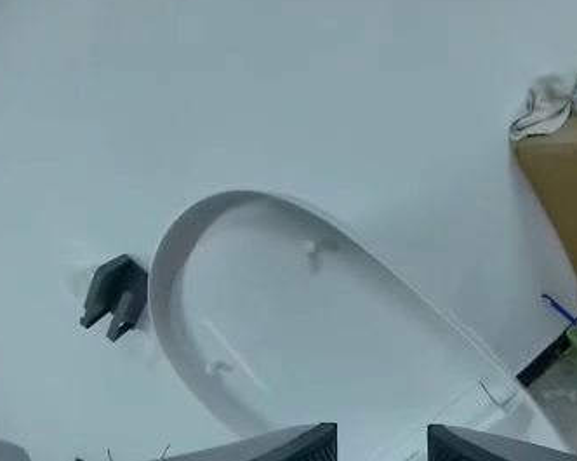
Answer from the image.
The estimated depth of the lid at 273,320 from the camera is 36 centimeters.
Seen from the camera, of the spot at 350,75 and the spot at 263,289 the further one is the spot at 350,75.
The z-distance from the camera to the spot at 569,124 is 28 centimeters.
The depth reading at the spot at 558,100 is 31 centimeters.
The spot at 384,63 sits 43 centimeters from the camera.
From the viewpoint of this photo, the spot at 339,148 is 47 centimeters away.
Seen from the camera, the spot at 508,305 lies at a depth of 45 centimeters.
